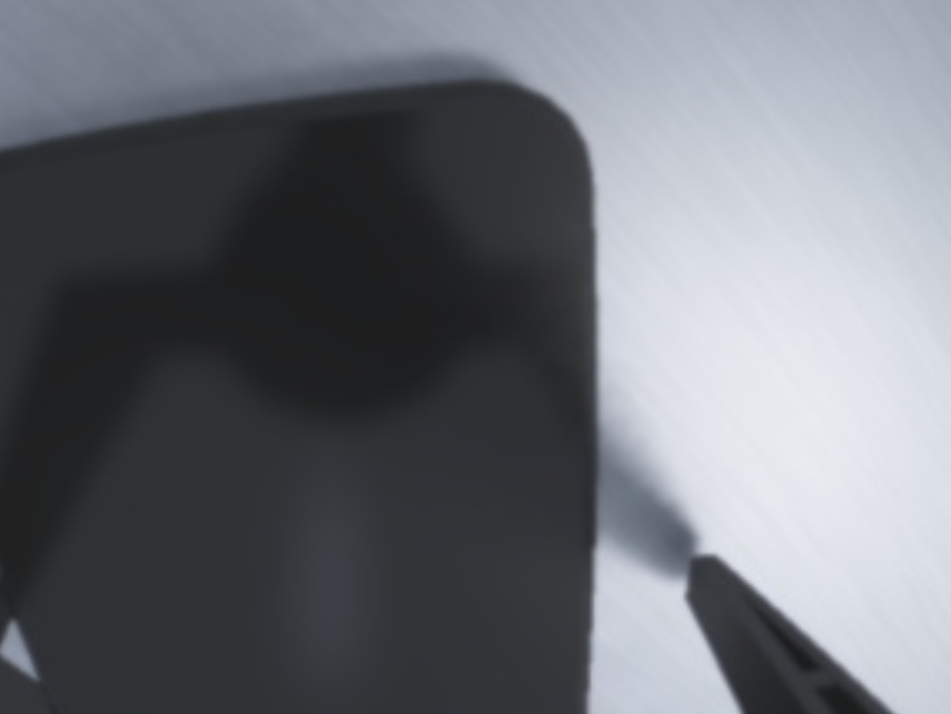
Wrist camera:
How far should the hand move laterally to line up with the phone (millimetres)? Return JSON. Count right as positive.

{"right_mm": -6}

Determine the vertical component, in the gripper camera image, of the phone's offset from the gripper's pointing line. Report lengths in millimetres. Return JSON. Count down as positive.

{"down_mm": -17}

